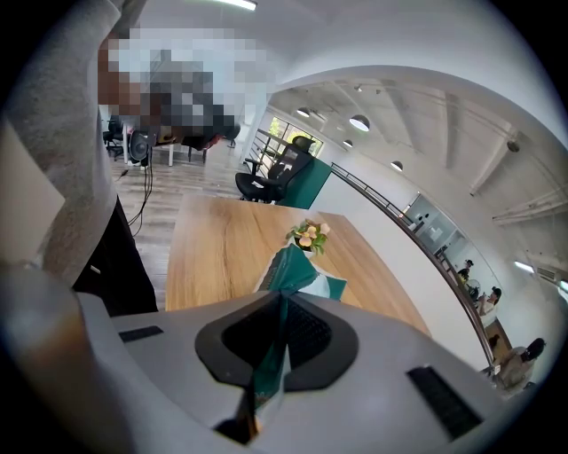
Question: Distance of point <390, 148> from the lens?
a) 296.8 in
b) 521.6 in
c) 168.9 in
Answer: c

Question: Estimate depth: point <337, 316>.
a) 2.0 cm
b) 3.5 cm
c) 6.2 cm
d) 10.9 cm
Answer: c

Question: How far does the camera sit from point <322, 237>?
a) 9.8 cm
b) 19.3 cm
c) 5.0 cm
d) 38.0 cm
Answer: d

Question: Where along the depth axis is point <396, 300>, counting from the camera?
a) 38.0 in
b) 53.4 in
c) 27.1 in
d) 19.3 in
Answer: d

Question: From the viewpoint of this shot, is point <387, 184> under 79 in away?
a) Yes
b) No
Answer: b

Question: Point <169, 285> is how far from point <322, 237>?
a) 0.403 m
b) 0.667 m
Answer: a

